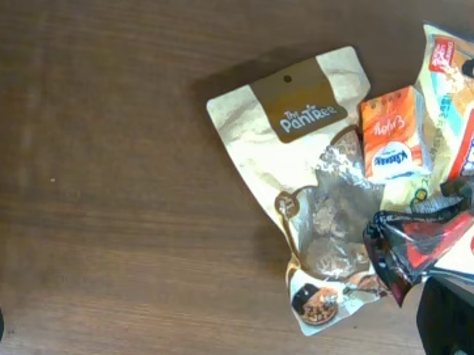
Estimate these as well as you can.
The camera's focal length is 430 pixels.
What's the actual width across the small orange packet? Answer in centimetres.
4.6 cm
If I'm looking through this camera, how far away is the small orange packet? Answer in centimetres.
35.1 cm
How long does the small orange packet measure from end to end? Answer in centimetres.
7.3 cm
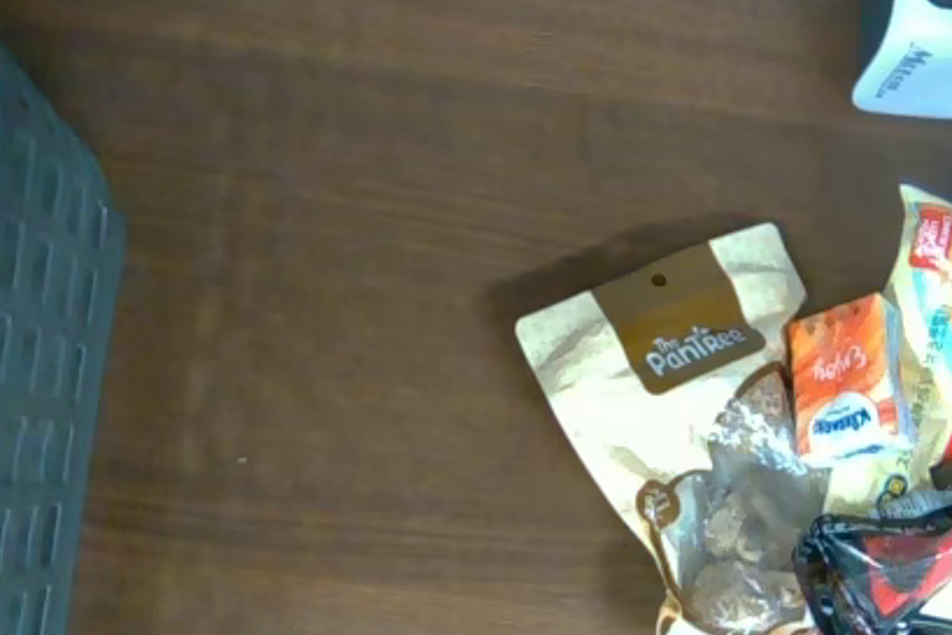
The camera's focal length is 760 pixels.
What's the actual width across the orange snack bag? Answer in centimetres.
4.6 cm
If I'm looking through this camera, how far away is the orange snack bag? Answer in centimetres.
36.4 cm
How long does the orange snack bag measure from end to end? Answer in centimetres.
7.4 cm
